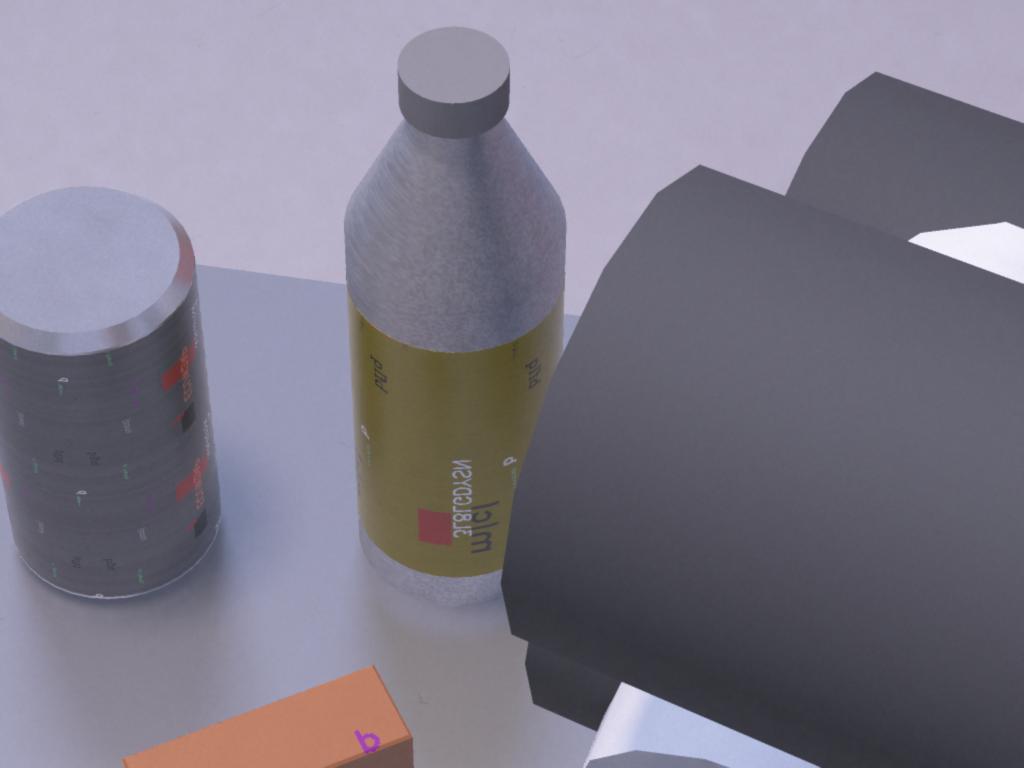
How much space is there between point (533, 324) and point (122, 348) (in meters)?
0.116

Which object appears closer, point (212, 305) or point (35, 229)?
point (35, 229)

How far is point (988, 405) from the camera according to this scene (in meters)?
0.545

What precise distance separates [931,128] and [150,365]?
25.4 cm

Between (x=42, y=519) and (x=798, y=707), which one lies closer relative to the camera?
(x=798, y=707)

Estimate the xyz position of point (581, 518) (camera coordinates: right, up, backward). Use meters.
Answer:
(0.013, -0.026, -0.563)

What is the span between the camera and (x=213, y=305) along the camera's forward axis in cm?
98.7

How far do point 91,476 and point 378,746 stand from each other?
0.138 m

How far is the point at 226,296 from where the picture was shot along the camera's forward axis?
990 millimetres

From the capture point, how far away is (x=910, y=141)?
0.682 meters

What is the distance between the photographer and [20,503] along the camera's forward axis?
881 millimetres

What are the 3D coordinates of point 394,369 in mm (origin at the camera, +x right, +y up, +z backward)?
(-33, 4, -828)

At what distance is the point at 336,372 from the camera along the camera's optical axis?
0.967 metres

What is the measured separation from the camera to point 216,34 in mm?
2350

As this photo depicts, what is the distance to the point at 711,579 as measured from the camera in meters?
0.556

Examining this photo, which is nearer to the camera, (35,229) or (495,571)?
(35,229)

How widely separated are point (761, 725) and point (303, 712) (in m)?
0.230

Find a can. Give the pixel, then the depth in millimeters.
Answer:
(104, 393), 829 millimeters
